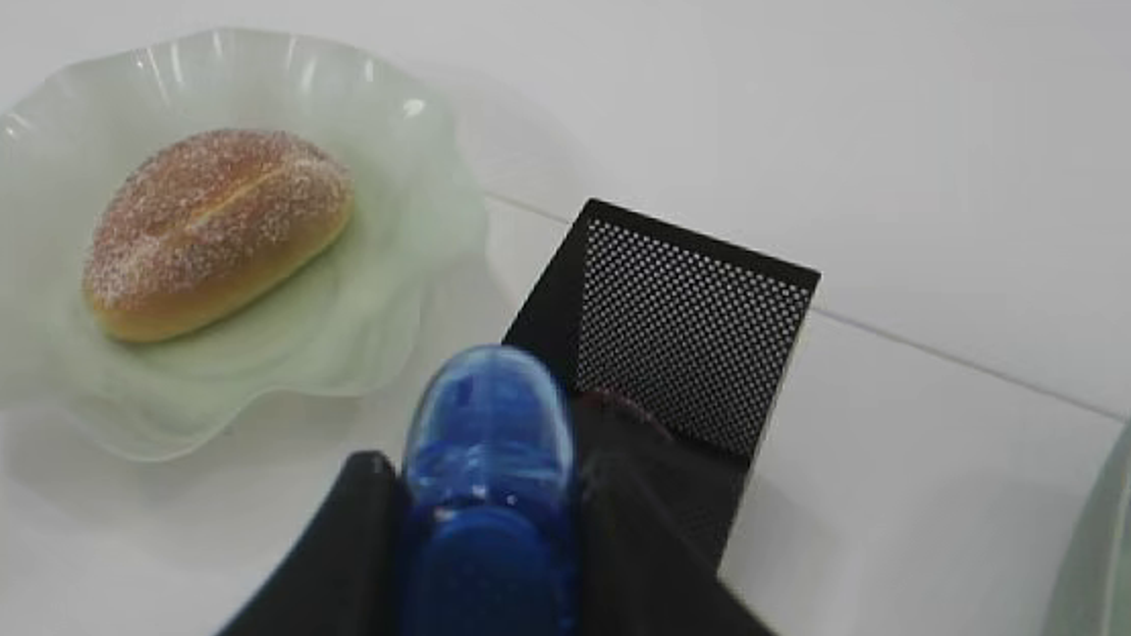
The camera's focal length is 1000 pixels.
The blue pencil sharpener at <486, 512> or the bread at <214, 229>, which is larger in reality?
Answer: the bread
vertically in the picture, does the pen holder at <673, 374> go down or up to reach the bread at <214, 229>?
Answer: up
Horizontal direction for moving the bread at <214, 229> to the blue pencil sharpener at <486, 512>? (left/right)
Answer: right
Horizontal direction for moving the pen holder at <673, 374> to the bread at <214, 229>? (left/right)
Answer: left
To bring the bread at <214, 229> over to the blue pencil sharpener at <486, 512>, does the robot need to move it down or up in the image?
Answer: down
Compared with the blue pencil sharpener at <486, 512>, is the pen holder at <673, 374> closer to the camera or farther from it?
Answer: farther
